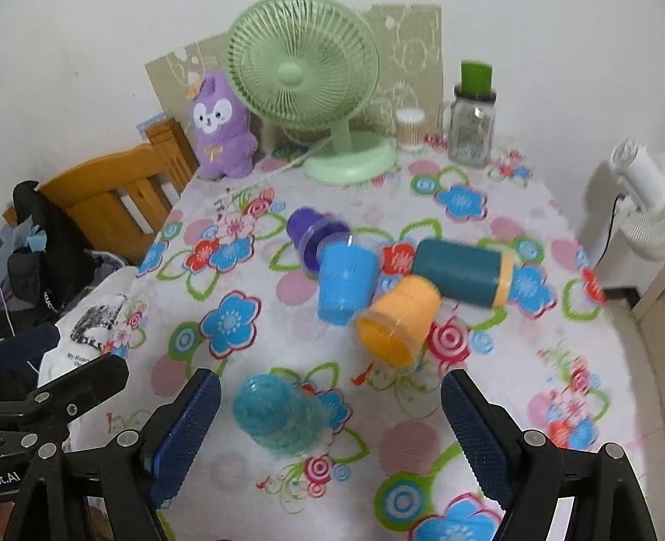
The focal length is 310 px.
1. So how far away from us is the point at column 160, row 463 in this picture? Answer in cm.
6.1cm
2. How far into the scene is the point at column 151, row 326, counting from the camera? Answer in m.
0.391m
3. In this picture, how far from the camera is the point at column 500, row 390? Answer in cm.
26.7cm
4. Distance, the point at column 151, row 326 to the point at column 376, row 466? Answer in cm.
34.7cm
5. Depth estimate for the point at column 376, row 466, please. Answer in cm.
24.4cm
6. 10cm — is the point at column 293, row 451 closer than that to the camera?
no
